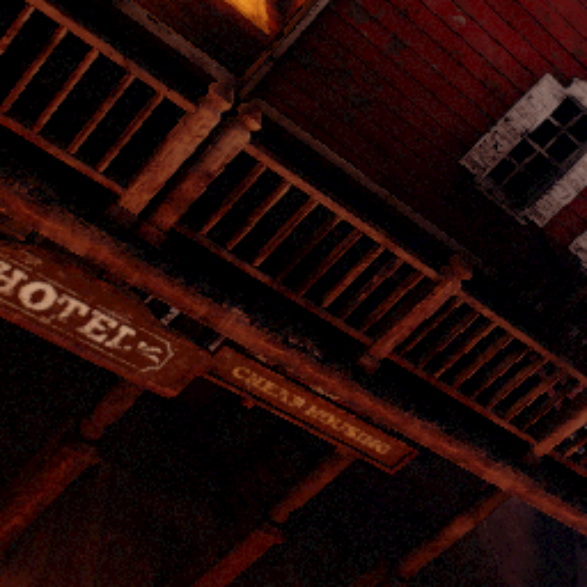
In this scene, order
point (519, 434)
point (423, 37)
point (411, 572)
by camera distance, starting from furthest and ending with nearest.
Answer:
point (411, 572) → point (423, 37) → point (519, 434)

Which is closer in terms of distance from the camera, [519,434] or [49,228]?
[49,228]

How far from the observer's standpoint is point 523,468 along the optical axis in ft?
20.7

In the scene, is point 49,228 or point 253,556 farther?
point 253,556

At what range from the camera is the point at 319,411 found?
18.8 ft

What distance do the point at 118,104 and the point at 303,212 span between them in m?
1.97

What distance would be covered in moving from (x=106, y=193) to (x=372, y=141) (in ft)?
12.8

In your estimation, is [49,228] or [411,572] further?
[411,572]

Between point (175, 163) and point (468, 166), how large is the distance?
4664mm

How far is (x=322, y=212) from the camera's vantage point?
709 centimetres

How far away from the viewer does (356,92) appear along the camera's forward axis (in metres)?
7.53

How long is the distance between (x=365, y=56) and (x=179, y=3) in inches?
95.7

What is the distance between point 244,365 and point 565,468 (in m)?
3.37

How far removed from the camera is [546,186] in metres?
8.42

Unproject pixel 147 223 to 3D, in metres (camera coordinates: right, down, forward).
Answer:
(-0.90, -0.47, 4.65)

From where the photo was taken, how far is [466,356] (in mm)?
7123

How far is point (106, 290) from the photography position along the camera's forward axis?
4.82 m

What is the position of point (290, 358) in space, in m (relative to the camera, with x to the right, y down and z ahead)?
(-0.01, 0.40, 5.31)

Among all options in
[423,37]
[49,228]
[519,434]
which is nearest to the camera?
[49,228]

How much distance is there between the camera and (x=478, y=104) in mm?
7702

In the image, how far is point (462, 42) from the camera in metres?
7.25

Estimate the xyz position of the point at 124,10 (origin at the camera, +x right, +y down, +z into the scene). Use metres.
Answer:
(-1.62, -2.76, 6.79)

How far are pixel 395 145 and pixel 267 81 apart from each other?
1633 mm
